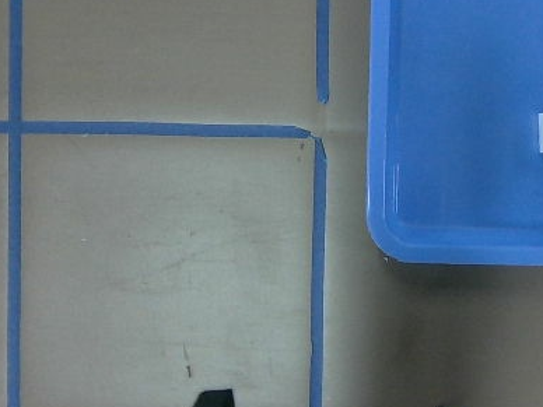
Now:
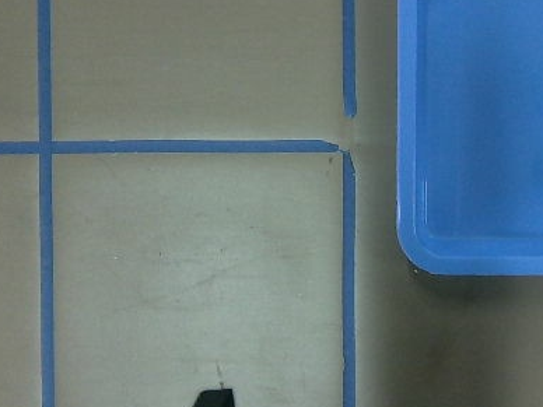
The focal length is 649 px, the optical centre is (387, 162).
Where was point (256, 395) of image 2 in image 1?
[223, 379]
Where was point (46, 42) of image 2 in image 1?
[19, 21]
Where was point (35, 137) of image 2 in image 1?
[5, 116]
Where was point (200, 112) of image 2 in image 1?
[172, 95]
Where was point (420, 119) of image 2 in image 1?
[393, 107]
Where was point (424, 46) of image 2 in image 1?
[399, 34]
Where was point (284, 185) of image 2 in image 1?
[255, 170]
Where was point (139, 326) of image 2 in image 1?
[106, 308]
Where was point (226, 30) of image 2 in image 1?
[199, 12]
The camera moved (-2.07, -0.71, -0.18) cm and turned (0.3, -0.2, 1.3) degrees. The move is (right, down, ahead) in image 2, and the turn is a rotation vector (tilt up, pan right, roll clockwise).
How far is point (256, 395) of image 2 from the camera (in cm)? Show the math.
In image 1: (223, 379)
Lens distortion: small
With the camera's turn undone = (223, 379) rotated by (-0.3, 0.2, -1.3) degrees = (230, 386)
Shift in x = 230 - 256 = -26 px
Pixels from centre = 230 - 387 = -157 px
Depth = (focal length * move right - pixels from centre * move ahead) / shift = (649 * (-2.07) - (-157) * (-0.18)) / (-26) = (-1343.43 - 28.26) / (-26) = -1371.69 / (-26) = 52.8 cm
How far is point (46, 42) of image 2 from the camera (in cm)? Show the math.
In image 1: (19, 21)
Lens distortion: small
With the camera's turn undone = (19, 21) rotated by (-0.3, 0.2, -1.3) degrees = (19, 33)
Shift in x = 19 - 46 = -27 px
Pixels from centre = 19 - 387 = -368 px
Depth = (focal length * move right - pixels from centre * move ahead) / shift = (649 * (-2.07) - (-368) * (-0.18)) / (-27) = (-1343.43 - 66.24) / (-27) = -1409.67 / (-27) = 52.2 cm
